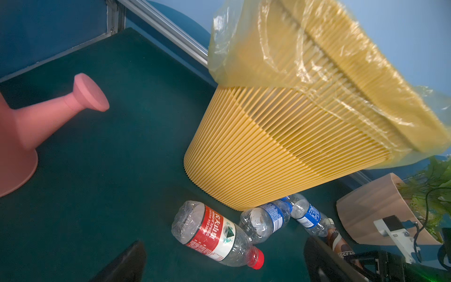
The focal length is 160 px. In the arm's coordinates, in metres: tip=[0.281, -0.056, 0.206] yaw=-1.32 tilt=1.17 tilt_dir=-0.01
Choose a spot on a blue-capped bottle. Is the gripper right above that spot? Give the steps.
Blue-capped bottle: pixel (310, 217)
Going straight down, the gripper lands at: (148, 267)
Gap right in the image ≈ 0.348 m
Gap up in the image ≈ 0.101 m
Image right, in the arm's axes = (cos(yaw), sin(yaw)) = (cos(-1.32), sin(-1.32)) = (0.248, -0.969)
Image up, in the arm's axes = (-sin(yaw), cos(yaw)) = (0.969, 0.248)
Move = gap right × image right + gap up × image up = 0.348 × (0.248, -0.969) + 0.101 × (0.969, 0.248) = (0.184, -0.312) m
Goal = tip + move = (0.281, -0.056) + (0.184, -0.312) = (0.465, -0.368) m
Distance to move = √(0.184² + (-0.312)²) = 0.362 m
Lined up (within 0.02 m)? 0.362 ≥ 0.02, so no
